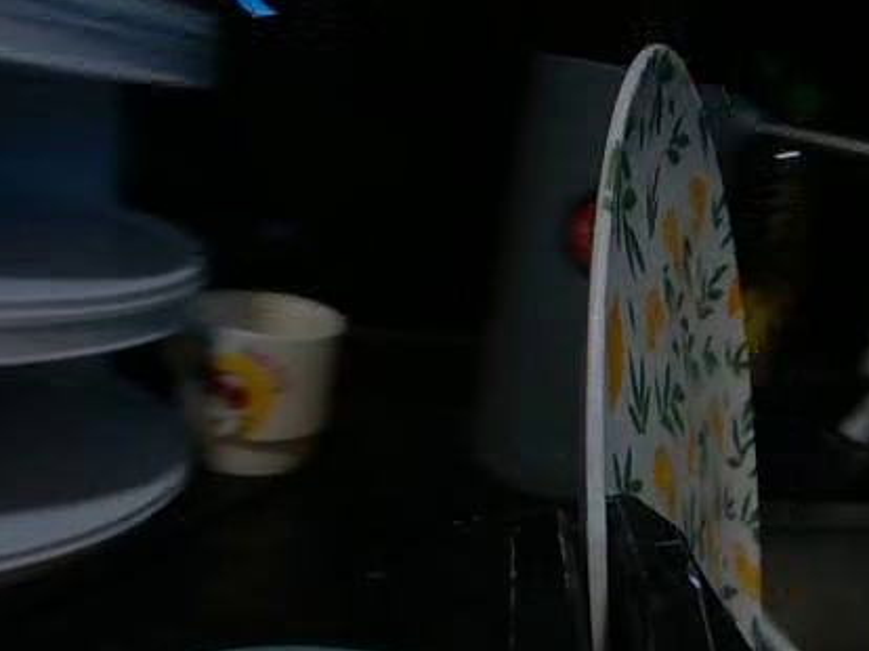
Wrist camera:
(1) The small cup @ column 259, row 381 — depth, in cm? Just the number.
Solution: 42.5
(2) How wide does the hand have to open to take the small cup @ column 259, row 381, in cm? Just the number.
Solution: 6.2
